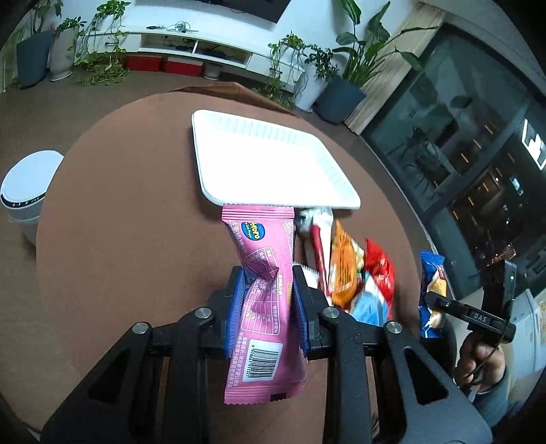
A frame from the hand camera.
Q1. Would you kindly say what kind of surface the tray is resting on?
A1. A brown, rounded tabletop

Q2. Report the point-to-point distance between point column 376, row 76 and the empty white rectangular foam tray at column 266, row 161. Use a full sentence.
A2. As the crow flies, point column 376, row 76 to the empty white rectangular foam tray at column 266, row 161 is 2468 mm.

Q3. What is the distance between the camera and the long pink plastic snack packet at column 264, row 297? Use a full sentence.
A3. Along the camera's viewing axis, the long pink plastic snack packet at column 264, row 297 is 101 mm out.

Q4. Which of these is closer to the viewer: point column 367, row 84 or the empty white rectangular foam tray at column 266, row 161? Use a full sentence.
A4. Comparing how far point column 367, row 84 and the empty white rectangular foam tray at column 266, row 161 are from the camera, the nearer is the empty white rectangular foam tray at column 266, row 161.

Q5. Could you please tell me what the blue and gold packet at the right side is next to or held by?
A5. Another black gripper

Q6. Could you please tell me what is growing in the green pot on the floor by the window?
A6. The pot is dark blue-grey, not green; it holds a leafy plant.

